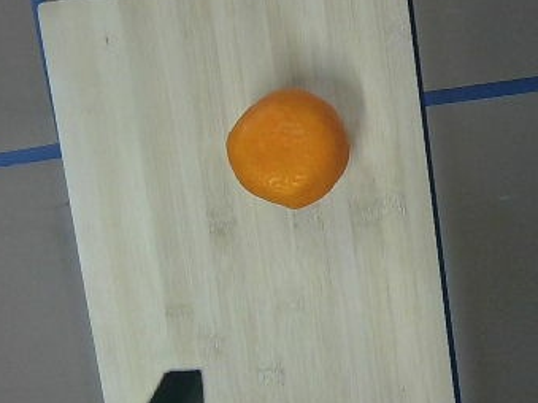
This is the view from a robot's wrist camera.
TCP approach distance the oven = oven not found
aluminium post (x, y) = not in frame
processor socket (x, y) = not in frame
